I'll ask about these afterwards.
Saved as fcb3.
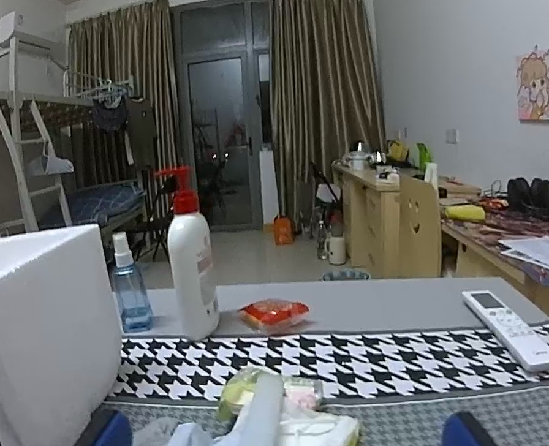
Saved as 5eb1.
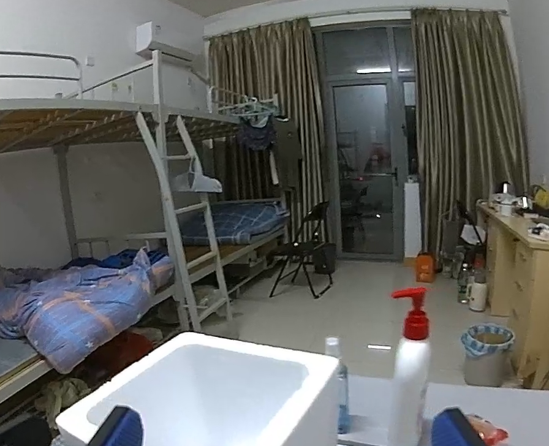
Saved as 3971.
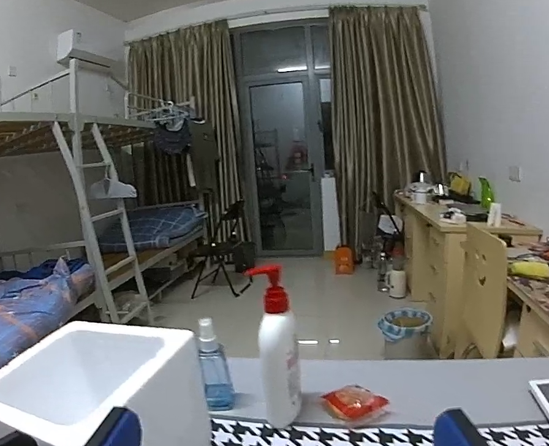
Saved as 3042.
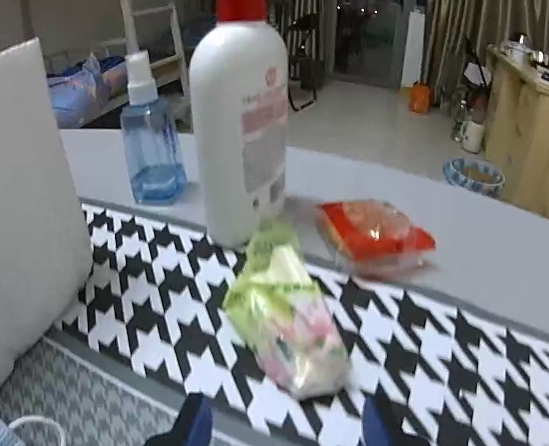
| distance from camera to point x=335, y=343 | 0.16 metres |
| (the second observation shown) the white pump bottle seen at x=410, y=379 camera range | 0.33 metres |
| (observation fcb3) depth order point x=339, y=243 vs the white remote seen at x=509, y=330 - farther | Point x=339, y=243 |
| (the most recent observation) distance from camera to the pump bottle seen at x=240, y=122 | 0.20 metres |
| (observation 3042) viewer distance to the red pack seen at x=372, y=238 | 0.22 metres |
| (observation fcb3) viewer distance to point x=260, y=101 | 3.84 metres |
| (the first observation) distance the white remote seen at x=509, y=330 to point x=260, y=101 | 3.79 metres |
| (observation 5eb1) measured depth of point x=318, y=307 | 2.76 metres |
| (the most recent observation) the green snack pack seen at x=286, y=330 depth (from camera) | 0.16 metres |
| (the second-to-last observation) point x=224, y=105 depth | 3.81 metres |
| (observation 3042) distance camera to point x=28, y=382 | 0.16 metres |
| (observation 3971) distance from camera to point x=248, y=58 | 3.88 metres |
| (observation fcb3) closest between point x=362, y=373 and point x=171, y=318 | Point x=362, y=373 |
